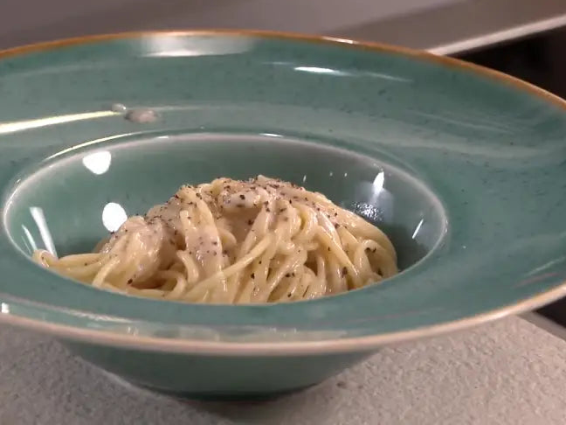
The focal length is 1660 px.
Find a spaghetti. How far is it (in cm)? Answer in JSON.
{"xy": [235, 247], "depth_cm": 53.8}
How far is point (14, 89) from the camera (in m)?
0.56
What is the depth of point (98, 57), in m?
0.59
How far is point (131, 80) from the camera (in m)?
0.58
